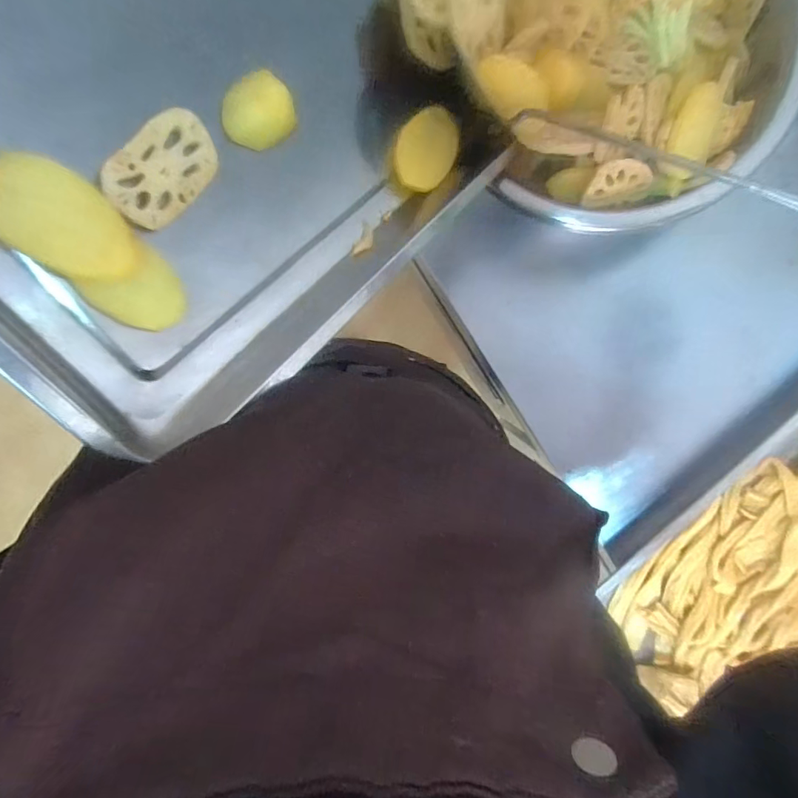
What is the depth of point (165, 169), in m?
0.305
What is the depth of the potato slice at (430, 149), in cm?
45.4
